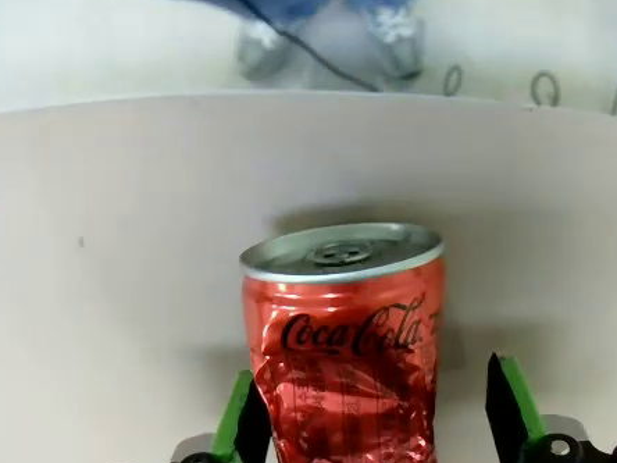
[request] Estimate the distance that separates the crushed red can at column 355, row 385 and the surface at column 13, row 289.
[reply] Approx. 13.8 centimetres.
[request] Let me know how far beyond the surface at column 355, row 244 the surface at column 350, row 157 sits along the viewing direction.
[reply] Approx. 2.5 centimetres.
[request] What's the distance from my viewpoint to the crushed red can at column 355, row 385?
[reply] Approx. 10.6 centimetres.
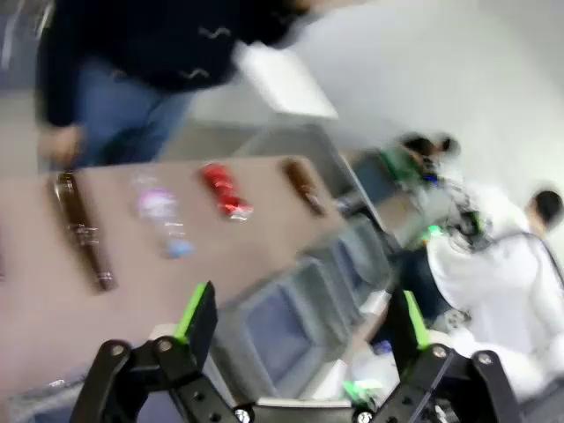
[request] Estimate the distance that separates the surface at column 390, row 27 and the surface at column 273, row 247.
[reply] Approx. 278.0 centimetres.
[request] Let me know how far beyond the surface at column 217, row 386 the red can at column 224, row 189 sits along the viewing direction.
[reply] Approx. 29.3 centimetres.
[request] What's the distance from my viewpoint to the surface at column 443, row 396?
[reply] Approx. 8.9 centimetres.
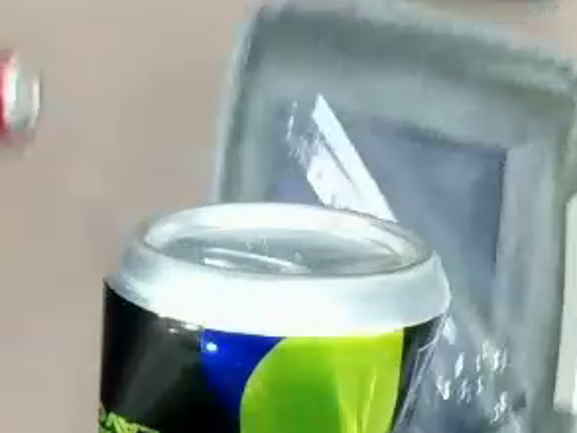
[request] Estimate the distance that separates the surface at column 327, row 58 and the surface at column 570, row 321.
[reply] Approx. 22.3 centimetres.
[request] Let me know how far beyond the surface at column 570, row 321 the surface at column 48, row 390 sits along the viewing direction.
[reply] Approx. 6.0 centimetres.
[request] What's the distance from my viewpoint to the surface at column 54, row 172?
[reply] Approx. 48.4 centimetres.
